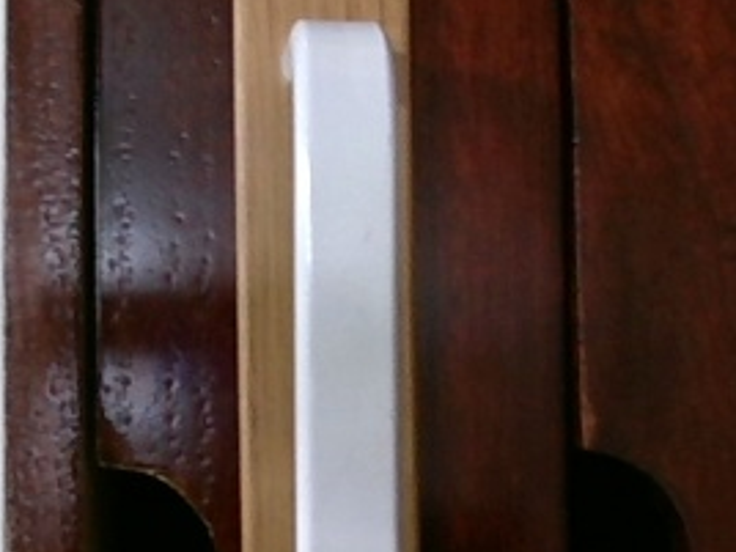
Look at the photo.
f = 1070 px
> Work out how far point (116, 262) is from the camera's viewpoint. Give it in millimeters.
Its depth is about 175 millimeters.
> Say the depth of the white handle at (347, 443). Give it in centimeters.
It's roughly 14.6 centimeters from the lens.
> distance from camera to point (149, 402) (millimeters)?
That's 176 millimeters.
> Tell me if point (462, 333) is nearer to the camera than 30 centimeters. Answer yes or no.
Yes
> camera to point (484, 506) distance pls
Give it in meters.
About 0.178 meters.
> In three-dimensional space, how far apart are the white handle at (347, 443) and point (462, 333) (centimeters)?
Roughly 3.9 centimeters.
